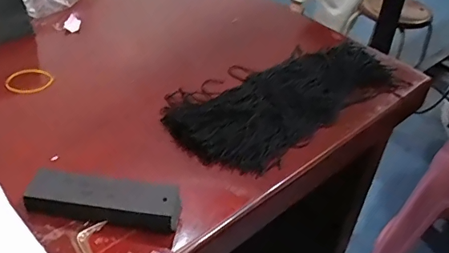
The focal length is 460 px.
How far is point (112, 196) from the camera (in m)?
0.376
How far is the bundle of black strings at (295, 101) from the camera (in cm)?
54.9
